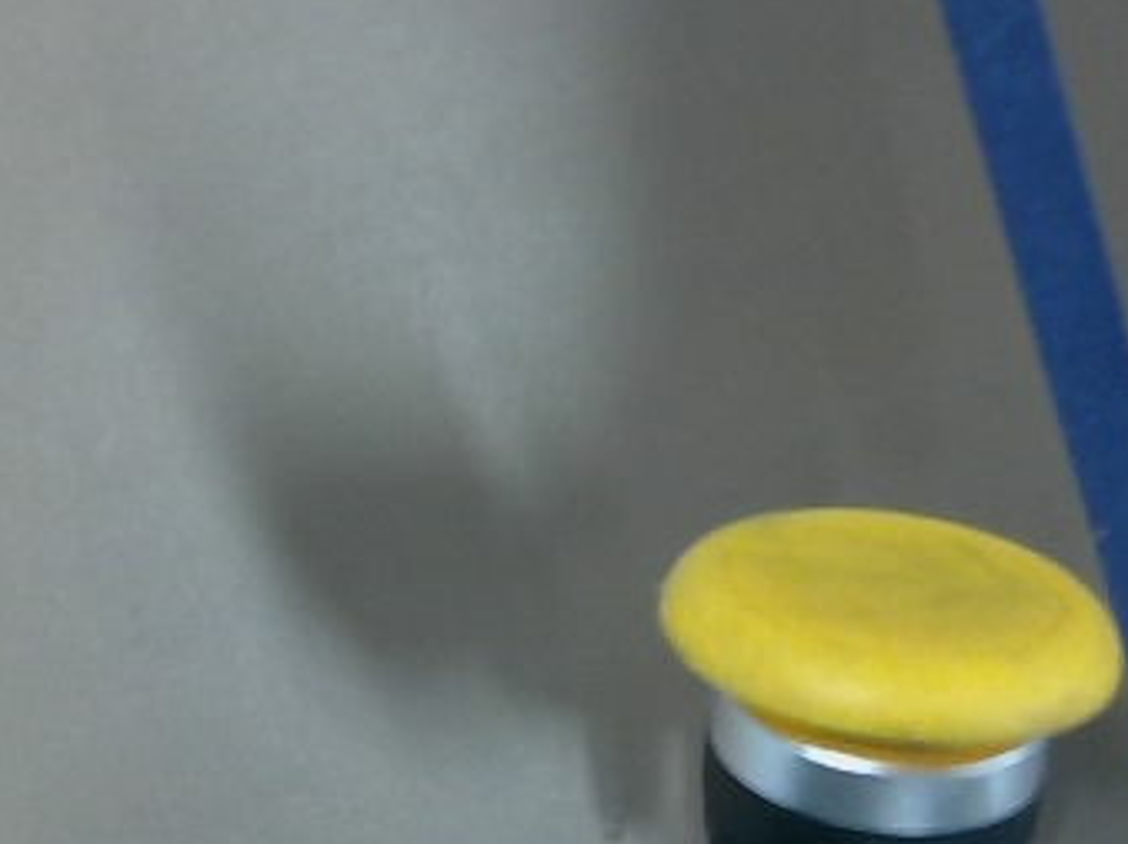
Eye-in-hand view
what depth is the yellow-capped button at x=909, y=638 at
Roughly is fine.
13 centimetres
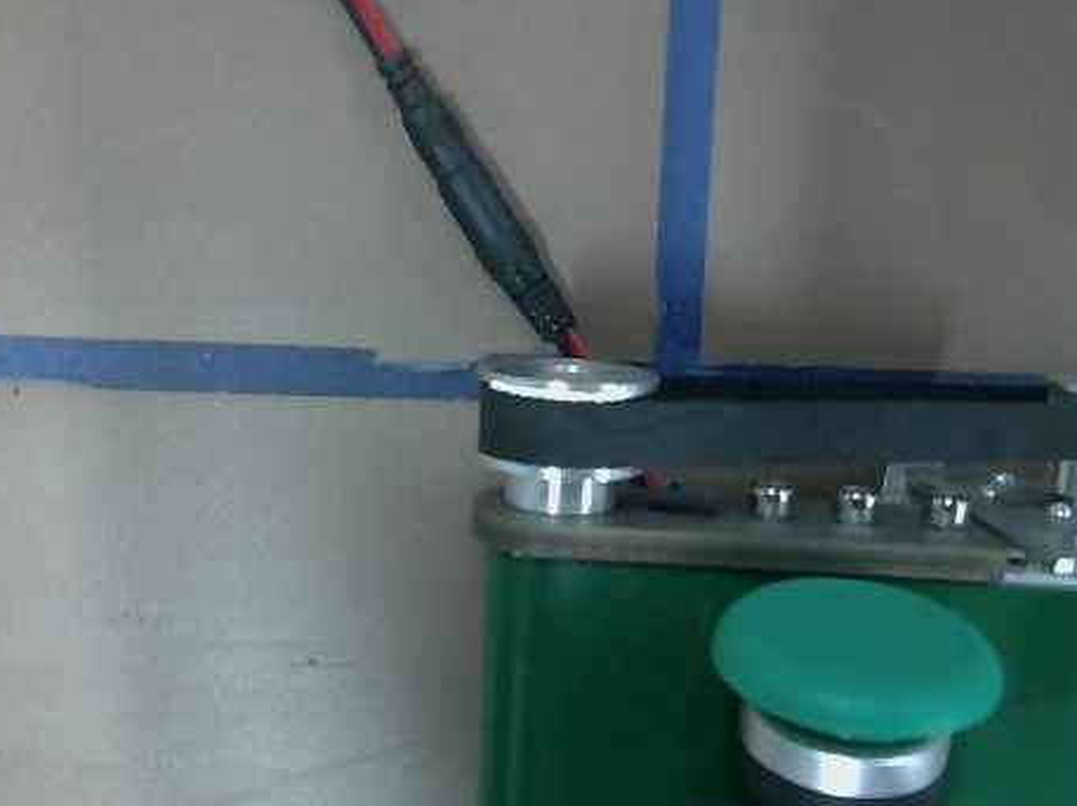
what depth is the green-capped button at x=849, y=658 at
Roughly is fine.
15 centimetres
